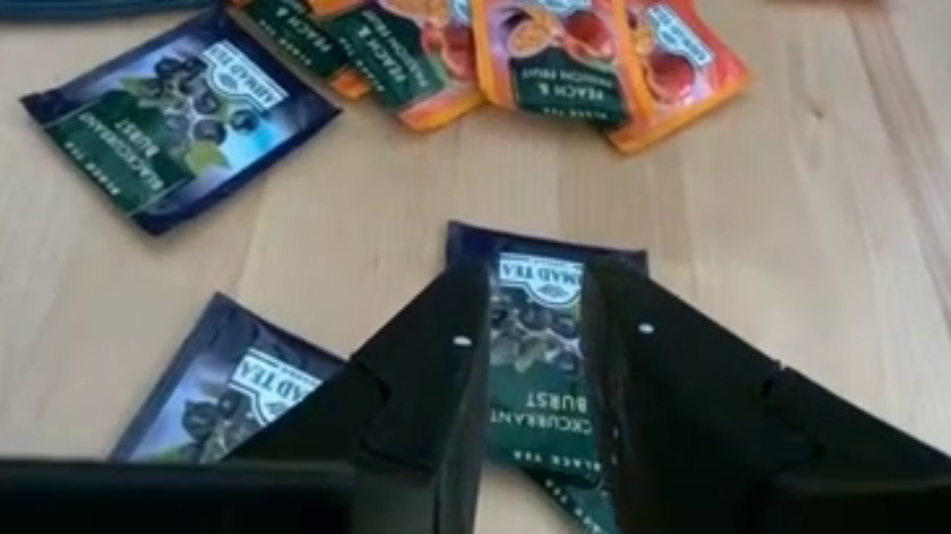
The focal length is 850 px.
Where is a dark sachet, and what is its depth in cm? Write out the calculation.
Pixel: (194, 110)
Edges: (87, 173), (264, 49)
Span in the image = √((264 − 87)² + (173 − 49)²) = 216 px
Physical span ≈ 7.1 cm
Depth = focal length × physical span ÷ span in the image = 850 × 7.1 ÷ 216 = 27.9 cm
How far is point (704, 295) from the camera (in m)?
0.27
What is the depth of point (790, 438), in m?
0.06
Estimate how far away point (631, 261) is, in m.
0.27
